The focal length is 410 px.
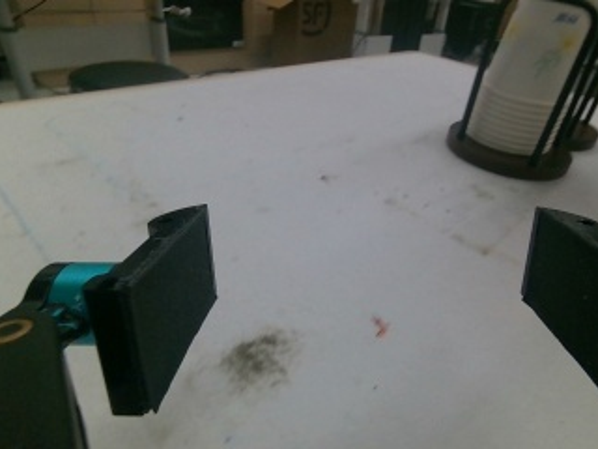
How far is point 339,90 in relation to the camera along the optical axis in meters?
0.481

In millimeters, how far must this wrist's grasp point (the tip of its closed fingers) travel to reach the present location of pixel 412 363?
75

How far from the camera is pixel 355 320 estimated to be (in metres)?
0.180

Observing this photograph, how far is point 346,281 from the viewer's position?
0.202m

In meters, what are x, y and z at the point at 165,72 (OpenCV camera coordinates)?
(-0.384, -0.441, 1.207)

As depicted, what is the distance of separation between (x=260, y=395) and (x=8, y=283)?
0.127 meters

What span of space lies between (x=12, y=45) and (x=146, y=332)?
6.463 ft

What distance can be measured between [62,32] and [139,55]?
0.300 metres

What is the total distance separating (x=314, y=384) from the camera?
0.501 ft

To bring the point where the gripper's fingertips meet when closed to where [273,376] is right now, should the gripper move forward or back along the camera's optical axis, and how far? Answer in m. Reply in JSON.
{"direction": "forward", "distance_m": 0.042}

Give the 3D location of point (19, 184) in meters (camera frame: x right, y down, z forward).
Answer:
(-0.169, -0.024, 0.260)

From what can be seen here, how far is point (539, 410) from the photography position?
0.146m

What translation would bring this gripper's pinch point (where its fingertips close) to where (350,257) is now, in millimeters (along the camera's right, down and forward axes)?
(9, 10, 106)

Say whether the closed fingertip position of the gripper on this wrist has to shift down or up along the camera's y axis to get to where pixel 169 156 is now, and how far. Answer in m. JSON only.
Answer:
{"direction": "up", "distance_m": 0.057}

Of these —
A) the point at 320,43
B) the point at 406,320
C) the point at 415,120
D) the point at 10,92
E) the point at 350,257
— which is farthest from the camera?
the point at 320,43

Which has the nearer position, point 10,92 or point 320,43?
point 10,92

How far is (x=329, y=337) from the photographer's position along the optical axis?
0.563ft

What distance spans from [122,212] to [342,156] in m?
0.167

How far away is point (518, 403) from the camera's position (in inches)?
5.84

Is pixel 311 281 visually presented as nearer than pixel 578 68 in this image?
Yes

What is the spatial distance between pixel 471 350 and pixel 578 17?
0.251 m

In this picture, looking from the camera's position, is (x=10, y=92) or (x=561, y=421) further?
(x=10, y=92)

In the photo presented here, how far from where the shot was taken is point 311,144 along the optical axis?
0.339 metres

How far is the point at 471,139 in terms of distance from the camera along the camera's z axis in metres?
0.340

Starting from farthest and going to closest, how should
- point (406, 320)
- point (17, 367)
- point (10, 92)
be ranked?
1. point (10, 92)
2. point (406, 320)
3. point (17, 367)

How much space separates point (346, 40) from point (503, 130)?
2.372 m

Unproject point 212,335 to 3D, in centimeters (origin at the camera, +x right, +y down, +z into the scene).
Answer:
(-3.5, 4.6, 17.0)
